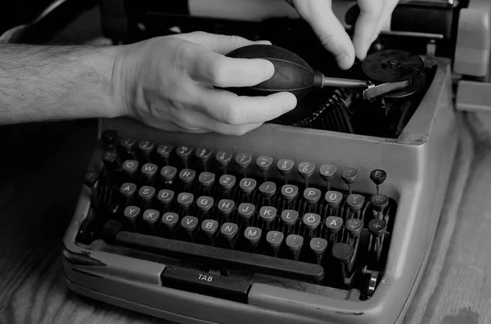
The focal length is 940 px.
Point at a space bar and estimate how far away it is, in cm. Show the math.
Position in the image: (222, 256)
Opposite edges: (115, 238), (323, 276)
Apparent size = sqrt((323 - 115)**2 + (276 - 238)**2) = 211 px
Real size ~ 18.3 cm
Depth = focal length * real size / apparent size = 940 * 18.3 / 211 = 81.5 cm
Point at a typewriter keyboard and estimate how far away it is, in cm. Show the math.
Position in the image: (239, 213)
Opposite edges: (87, 184), (389, 238)
Apparent size = sqrt((389 - 87)**2 + (238 - 184)**2) = 307 px
Real size ~ 27.4 cm
Depth = focal length * real size / apparent size = 940 * 27.4 / 307 = 83.9 cm
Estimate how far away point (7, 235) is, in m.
0.942
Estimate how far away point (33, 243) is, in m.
0.929
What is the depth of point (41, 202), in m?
0.980
